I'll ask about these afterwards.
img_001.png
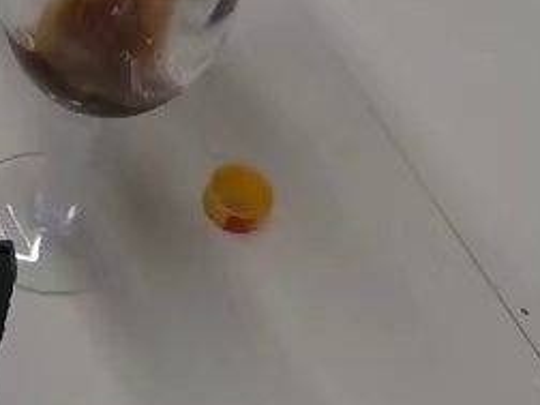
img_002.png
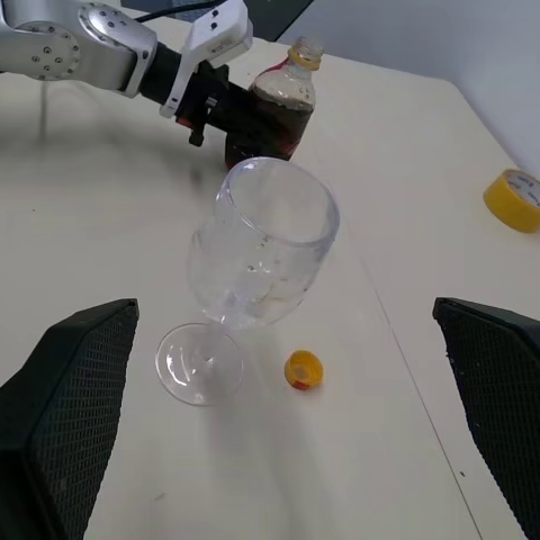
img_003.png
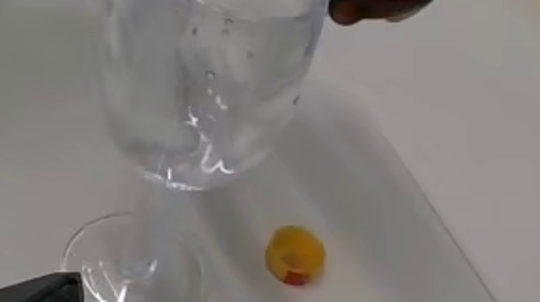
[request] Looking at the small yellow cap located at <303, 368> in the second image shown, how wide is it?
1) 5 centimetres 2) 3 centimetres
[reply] 2
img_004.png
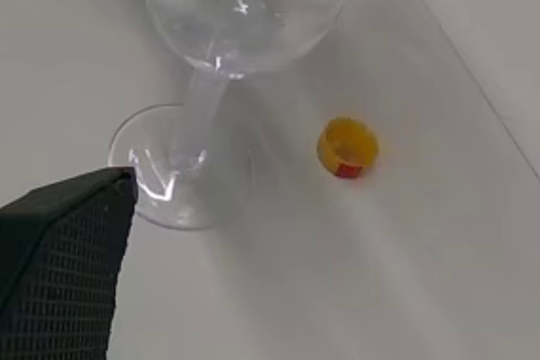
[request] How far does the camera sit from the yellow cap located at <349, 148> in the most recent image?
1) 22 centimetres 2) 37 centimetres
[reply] 2
